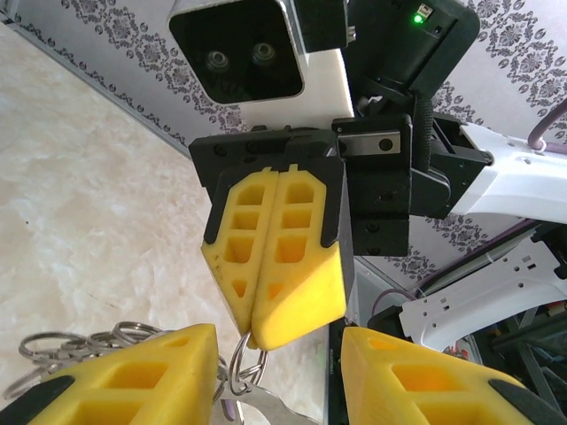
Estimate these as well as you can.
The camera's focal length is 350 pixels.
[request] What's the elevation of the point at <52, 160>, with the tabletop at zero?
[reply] 0.0 cm.
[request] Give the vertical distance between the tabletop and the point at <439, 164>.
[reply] 33.5 cm.
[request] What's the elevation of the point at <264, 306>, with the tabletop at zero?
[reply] 29.8 cm.
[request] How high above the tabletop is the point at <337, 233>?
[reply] 32.0 cm.
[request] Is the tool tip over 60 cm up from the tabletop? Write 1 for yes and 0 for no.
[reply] 0.
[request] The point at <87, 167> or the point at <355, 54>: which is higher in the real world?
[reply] The point at <355, 54>.
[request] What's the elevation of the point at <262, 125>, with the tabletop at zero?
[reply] 30.1 cm.
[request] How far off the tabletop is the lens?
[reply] 37.2 cm.
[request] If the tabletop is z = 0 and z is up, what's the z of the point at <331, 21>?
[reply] 35.8 cm.
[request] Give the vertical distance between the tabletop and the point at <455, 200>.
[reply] 32.5 cm.
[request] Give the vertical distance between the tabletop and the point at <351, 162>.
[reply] 32.0 cm.
